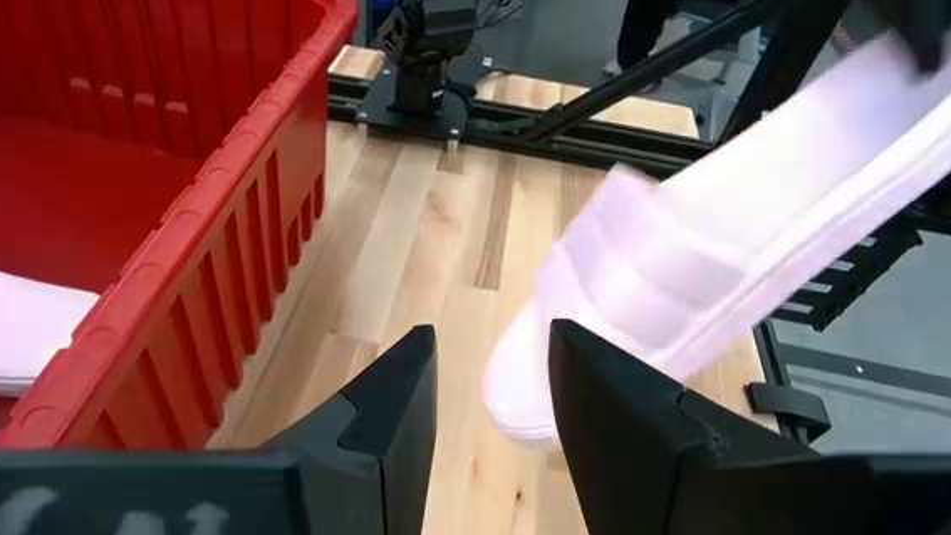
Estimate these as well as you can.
Please give the three-axis offset from the jaws to the light pink slide located at column 810, row 158. A rough figure will do. Tell me briefly. Answer: Shift 16 cm to the right, 1 cm up and 15 cm forward.
